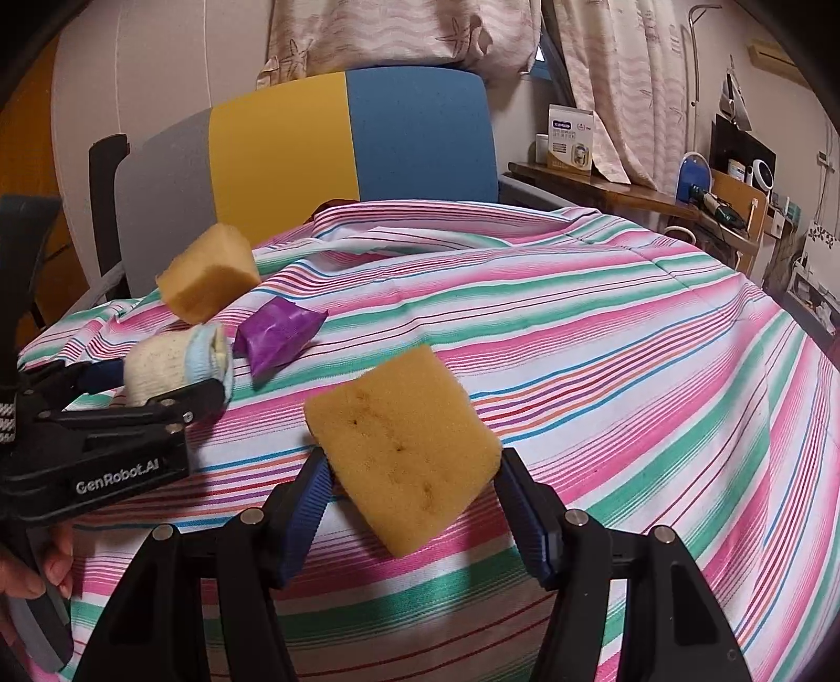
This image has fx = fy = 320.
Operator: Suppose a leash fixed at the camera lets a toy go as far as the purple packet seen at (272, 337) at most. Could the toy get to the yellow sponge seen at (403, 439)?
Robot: yes
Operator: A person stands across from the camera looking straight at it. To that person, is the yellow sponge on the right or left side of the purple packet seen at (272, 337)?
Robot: left
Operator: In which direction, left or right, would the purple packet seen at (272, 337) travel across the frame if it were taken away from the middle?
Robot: left
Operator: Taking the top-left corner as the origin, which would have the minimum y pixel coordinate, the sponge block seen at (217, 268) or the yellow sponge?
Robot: the sponge block
